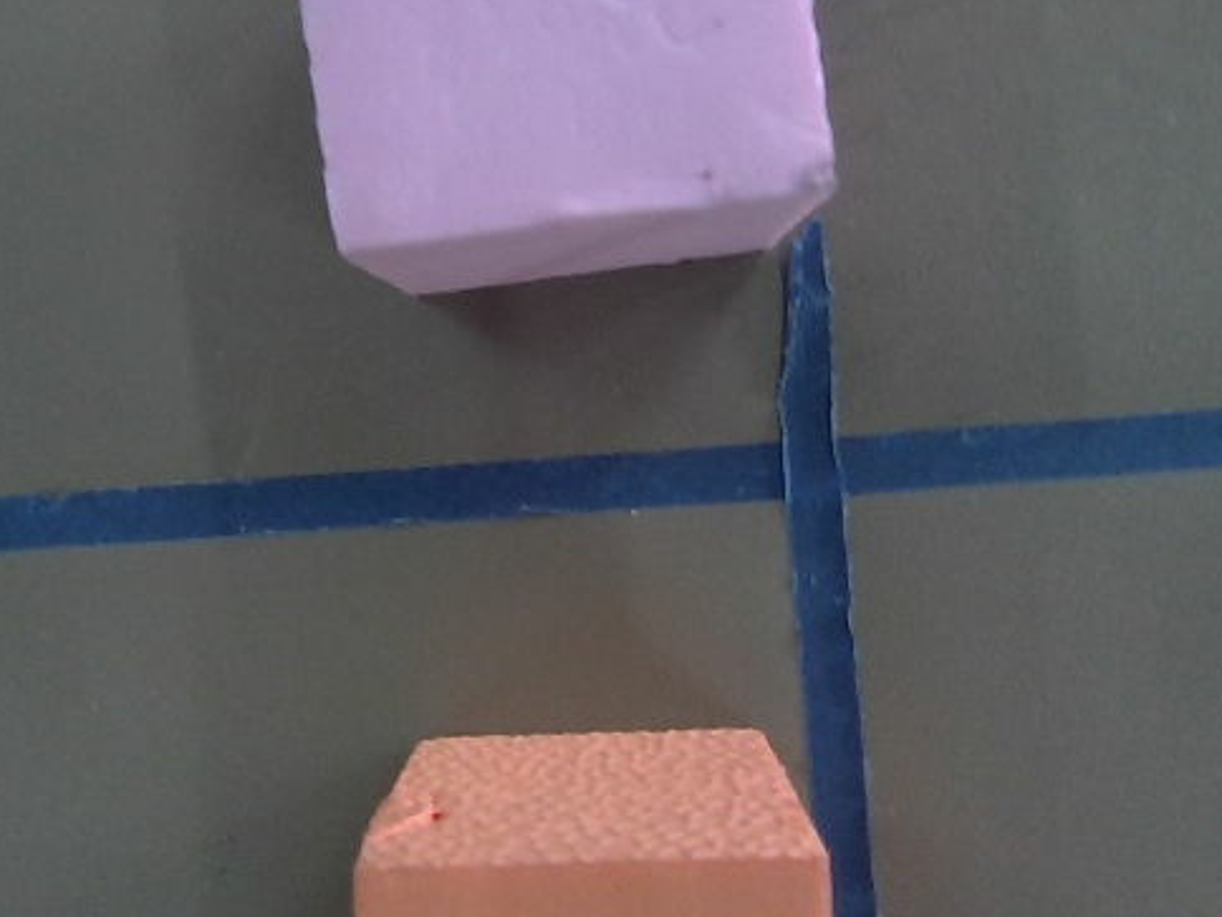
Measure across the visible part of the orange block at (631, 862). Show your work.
True span ≈ 5.6 cm
Opposite edges: (357, 862), (829, 862)
Span in pixels = 829 − 357 = 472 px
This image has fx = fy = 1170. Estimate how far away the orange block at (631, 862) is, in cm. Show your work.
Depth = focal length × true span / span in pixels = 1170 × 5.6 / 472 = 13.9 cm
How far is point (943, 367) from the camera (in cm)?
19.8
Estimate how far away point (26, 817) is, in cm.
20.8
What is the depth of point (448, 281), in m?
0.19
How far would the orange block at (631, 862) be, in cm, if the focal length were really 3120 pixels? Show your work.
Depth = focal length × true span / span in pixels = 3120 × 5.6 / 472 = 37.0 cm
